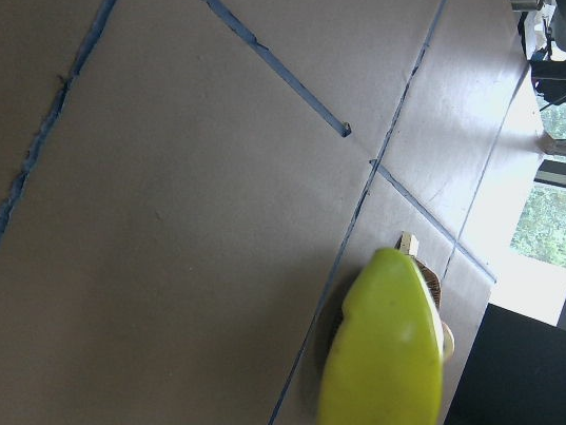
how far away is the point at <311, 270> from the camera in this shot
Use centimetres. 57.4 cm
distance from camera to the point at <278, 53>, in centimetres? 43.9 cm
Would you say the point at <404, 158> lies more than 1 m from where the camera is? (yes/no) No
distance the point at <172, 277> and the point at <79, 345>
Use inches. 3.4 in
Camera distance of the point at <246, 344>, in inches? 20.2 in
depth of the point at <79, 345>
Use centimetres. 35.9 cm
